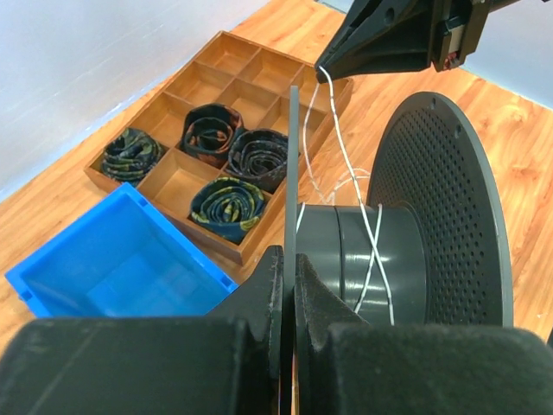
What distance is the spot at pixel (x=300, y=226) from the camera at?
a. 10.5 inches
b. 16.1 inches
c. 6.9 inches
c
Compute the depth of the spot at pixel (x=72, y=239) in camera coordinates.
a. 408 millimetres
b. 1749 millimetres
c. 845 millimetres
a
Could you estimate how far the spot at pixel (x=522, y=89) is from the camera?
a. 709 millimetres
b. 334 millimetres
a
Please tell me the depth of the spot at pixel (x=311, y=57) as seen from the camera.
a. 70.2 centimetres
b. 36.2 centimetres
a
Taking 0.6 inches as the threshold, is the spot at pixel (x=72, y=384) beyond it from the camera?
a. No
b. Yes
b
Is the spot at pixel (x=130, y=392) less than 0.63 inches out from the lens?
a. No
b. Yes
a
